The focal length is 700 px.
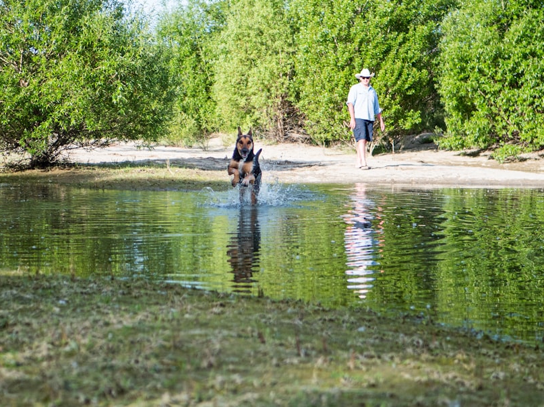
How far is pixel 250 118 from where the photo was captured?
35.8 meters

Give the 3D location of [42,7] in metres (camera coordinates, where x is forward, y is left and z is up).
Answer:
(18.47, 6.05, 5.16)

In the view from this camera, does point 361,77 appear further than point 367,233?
Yes

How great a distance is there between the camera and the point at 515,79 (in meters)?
24.6

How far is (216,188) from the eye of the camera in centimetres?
1685

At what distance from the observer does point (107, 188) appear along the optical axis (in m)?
16.8

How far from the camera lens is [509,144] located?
84.7 feet

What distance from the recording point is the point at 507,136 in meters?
26.1

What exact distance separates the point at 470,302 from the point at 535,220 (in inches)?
234

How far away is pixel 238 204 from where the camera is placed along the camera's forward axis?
43.6ft

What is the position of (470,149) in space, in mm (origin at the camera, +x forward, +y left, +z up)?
(28959, -8344, 2263)

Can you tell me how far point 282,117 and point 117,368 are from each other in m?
32.4

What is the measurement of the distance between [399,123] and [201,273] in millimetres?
22490

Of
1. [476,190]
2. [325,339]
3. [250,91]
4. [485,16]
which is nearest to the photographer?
[325,339]

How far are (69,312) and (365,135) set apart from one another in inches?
619

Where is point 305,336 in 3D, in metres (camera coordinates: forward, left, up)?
(4.27, -0.21, -0.82)

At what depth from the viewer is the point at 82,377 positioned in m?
3.39

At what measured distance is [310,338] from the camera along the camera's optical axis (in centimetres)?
423

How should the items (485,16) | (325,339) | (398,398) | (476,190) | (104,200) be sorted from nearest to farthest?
(398,398), (325,339), (104,200), (476,190), (485,16)

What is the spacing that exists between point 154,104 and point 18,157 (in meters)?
6.50

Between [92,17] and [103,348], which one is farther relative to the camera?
[92,17]

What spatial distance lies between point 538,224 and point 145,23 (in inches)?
535

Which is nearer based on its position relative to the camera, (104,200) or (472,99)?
(104,200)
